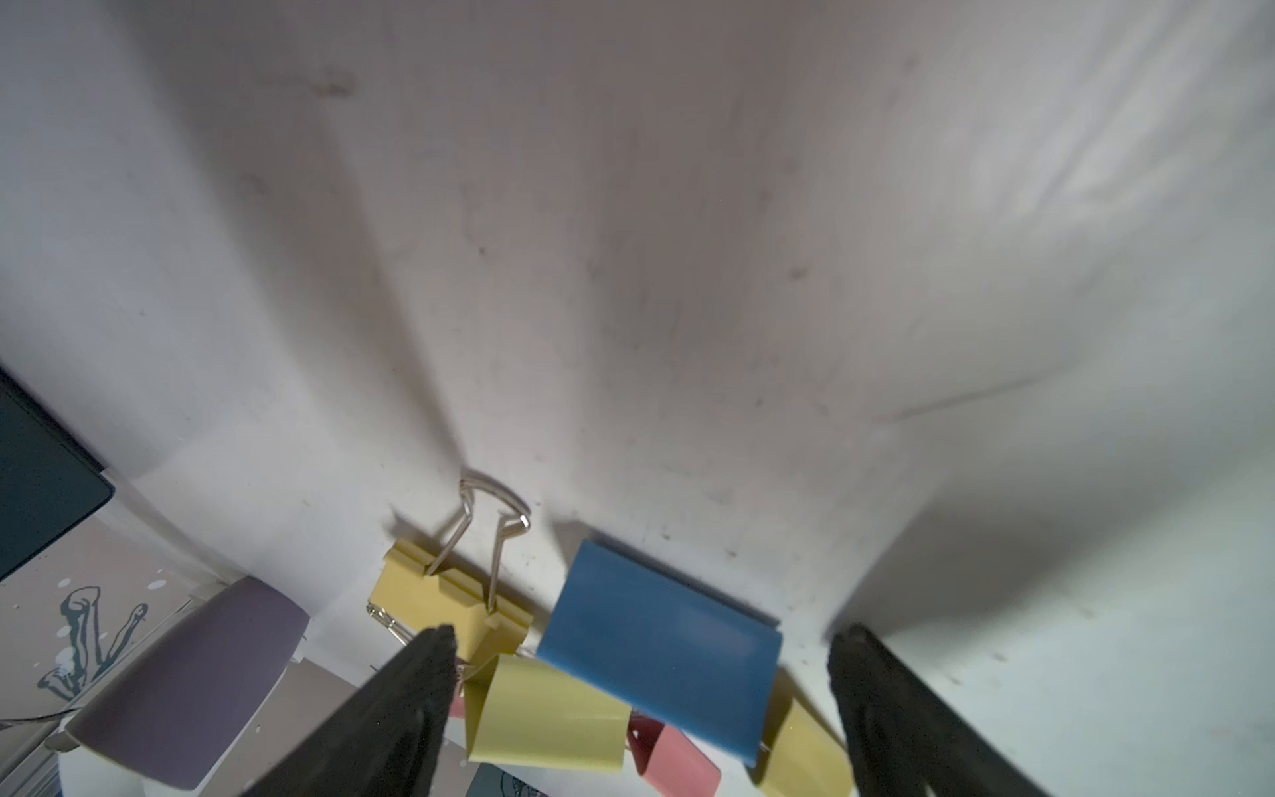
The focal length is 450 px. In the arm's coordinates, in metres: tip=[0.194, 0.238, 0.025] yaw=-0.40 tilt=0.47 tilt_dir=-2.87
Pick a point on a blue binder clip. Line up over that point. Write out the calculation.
Blue binder clip: at (639, 635)
Spot straight below the gripper: (652, 620)
Error right in the image ≈ -0.002 m
Error up in the image ≈ -0.003 m
Image right, in the arm's axes = (cos(yaw), sin(yaw)) = (cos(-0.40), sin(-0.40)) = (0.921, -0.389)
Image up, in the arm's axes = (-sin(yaw), cos(yaw)) = (0.389, 0.921)
Move = error right × image right + error up × image up = -0.002 × (0.921, -0.389) + (-0.003) × (0.389, 0.921) = (-0.003, -0.002) m
New position = tip + move = (0.194, 0.238) + (-0.003, -0.002) = (0.191, 0.236) m
Distance to move = √((-0.003)² + (-0.002)²) = 0.004 m
Lined up before the move (within 0.02 m)? 0.004 < 0.02, so yes
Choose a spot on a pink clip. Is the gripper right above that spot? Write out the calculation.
Pink clip: at (675, 768)
Spot straight below the gripper: (652, 620)
Error right in the image ≈ 0.013 m
Error up in the image ≈ -0.120 m
Image right, in the arm's axes = (cos(yaw), sin(yaw)) = (cos(-0.40), sin(-0.40)) = (0.921, -0.389)
Image up, in the arm's axes = (-sin(yaw), cos(yaw)) = (0.389, 0.921)
Move = error right × image right + error up × image up = 0.013 × (0.921, -0.389) + (-0.120) × (0.389, 0.921) = (-0.035, -0.116) m
New position = tip + move = (0.194, 0.238) + (-0.035, -0.116) = (0.159, 0.122) m
Distance to move = √((-0.035)² + (-0.116)²) = 0.121 m
Lined up (within 0.02 m)? 0.121 ≥ 0.02, so no
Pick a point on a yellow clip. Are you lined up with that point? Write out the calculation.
Yellow clip: at (542, 720)
Spot straight below the gripper: (652, 620)
Error right in the image ≈ -0.029 m
Error up in the image ≈ -0.061 m
Image right, in the arm's axes = (cos(yaw), sin(yaw)) = (cos(-0.40), sin(-0.40)) = (0.921, -0.389)
Image up, in the arm's axes = (-sin(yaw), cos(yaw)) = (0.389, 0.921)
Move = error right × image right + error up × image up = -0.029 × (0.921, -0.389) + (-0.061) × (0.389, 0.921) = (-0.050, -0.045) m
New position = tip + move = (0.194, 0.238) + (-0.050, -0.045) = (0.144, 0.193) m
Distance to move = √((-0.050)² + (-0.045)²) = 0.067 m
Lined up (within 0.02 m)? 0.067 ≥ 0.02, so no
